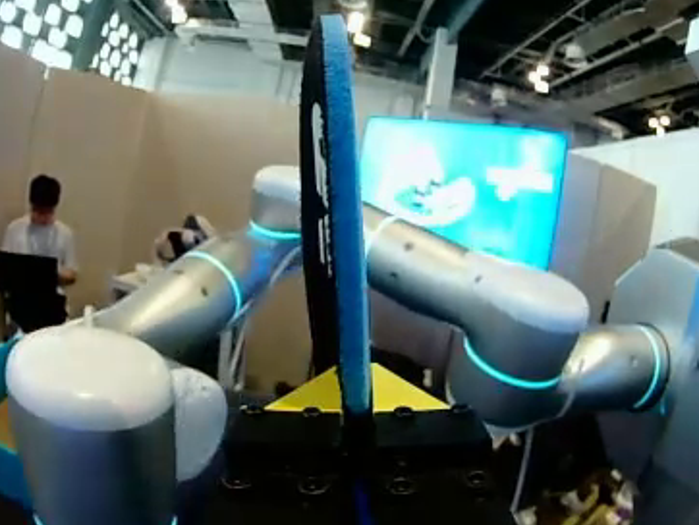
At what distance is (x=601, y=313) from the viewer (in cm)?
237.9

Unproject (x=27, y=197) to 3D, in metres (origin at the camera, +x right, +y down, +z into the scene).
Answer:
(-2.034, -0.328, 1.969)

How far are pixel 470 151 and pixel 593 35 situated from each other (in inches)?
189.85

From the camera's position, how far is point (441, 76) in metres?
5.603

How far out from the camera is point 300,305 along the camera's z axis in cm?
252.2

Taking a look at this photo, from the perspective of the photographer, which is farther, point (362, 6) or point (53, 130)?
point (362, 6)

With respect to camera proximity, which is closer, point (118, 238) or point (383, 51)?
point (118, 238)

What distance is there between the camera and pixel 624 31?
408.5 cm

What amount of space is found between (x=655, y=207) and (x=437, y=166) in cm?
207.3

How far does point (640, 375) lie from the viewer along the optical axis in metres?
0.415

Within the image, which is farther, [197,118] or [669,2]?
[669,2]

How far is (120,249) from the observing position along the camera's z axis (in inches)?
100.58

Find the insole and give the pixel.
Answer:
(340, 222)

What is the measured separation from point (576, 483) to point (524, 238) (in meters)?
1.452

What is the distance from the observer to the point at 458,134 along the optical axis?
1.801 m

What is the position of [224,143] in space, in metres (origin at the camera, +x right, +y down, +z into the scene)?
(-0.814, -0.753, 2.484)

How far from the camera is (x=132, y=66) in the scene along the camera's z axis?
20.249ft

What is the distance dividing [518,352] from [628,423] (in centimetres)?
30.8
